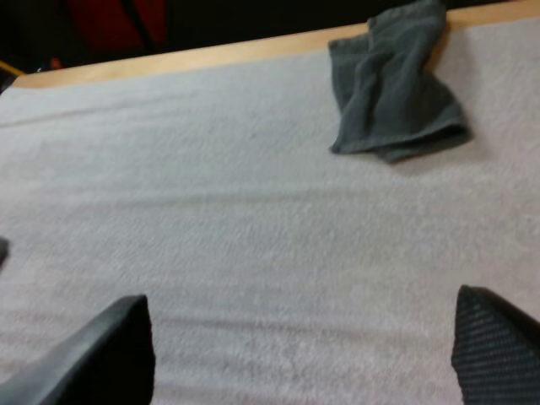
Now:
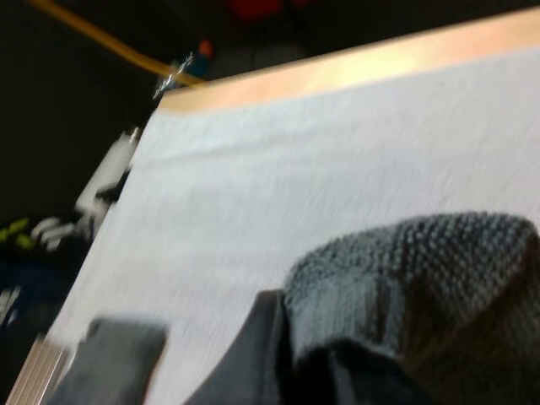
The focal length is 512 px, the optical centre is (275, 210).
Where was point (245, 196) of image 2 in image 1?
[96, 142]
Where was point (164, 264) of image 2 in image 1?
[8, 198]
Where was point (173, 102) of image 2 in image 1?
[28, 80]
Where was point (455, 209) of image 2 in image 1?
[260, 140]
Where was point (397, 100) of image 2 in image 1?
[225, 79]
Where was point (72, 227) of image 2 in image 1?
out of view
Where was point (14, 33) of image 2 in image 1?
out of view
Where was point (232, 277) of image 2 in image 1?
[79, 199]
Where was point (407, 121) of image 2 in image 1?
[231, 91]
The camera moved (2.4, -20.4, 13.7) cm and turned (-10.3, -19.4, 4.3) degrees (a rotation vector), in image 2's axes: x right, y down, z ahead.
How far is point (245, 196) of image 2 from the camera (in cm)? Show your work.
Same point in image 1: (96, 142)
Lens distortion: small
With the camera's turn undone = (96, 142) rotated by (10.3, 19.4, -4.3) degrees = (265, 58)
Parallax in y = 58 - 196 = -138 px
Pixels from centre = 58 - 210 = -152 px
Depth = (focal length * move down - pixels from centre * move ahead) / parallax = (512 * (-20.4) - (-152) * 13.7) / (-138) = (-10444.8 - (-2082.4)) / (-138) = -8362.4 / (-138) = 60.6 cm
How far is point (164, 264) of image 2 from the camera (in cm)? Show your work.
Same point in image 1: (8, 198)
Lens distortion: small
With the camera's turn undone = (8, 198) rotated by (10.3, 19.4, -4.3) degrees = (196, 122)
Parallax in y = 122 - 264 = -142 px
Pixels from centre = 122 - 210 = -88 px
Depth = (focal length * move down - pixels from centre * move ahead) / parallax = (512 * (-20.4) - (-88) * 13.7) / (-142) = (-10444.8 - (-1205.6)) / (-142) = -9239.2 / (-142) = 65.1 cm
